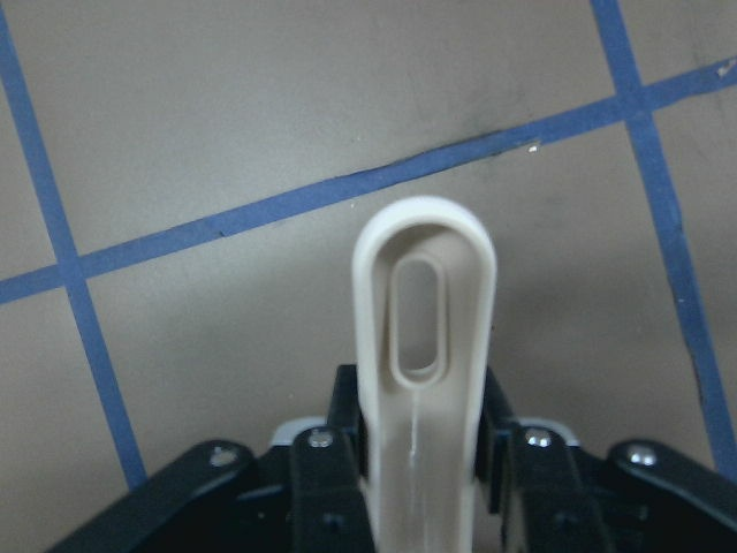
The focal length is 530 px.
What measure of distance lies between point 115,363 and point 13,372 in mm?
47

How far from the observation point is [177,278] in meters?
0.218

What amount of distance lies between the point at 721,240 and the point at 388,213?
145 millimetres

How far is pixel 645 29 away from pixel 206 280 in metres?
0.194

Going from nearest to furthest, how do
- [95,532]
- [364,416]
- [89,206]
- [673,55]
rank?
[95,532] → [364,416] → [673,55] → [89,206]

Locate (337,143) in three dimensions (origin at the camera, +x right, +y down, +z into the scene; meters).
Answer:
(-0.014, -0.052, 0.210)

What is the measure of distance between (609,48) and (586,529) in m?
0.179

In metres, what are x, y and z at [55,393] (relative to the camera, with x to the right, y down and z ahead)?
(-0.135, 0.050, 0.225)

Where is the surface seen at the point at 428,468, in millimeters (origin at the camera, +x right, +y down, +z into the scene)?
(16, 55, 153)

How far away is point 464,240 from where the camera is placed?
0.424 ft

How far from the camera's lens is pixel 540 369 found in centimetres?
20.5

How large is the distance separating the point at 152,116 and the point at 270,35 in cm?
5.8

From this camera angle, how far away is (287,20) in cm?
21.2

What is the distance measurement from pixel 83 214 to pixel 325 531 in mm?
191

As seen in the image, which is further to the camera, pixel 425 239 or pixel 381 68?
pixel 381 68

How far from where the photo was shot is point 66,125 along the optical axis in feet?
0.726

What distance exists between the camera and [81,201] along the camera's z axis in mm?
221

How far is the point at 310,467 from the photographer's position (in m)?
0.099

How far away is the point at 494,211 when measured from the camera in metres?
0.205

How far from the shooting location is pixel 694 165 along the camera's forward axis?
0.197 metres

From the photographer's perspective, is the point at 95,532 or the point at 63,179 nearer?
the point at 95,532

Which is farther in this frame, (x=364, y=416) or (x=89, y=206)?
(x=89, y=206)

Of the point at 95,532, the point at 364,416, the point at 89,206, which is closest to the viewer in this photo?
the point at 95,532
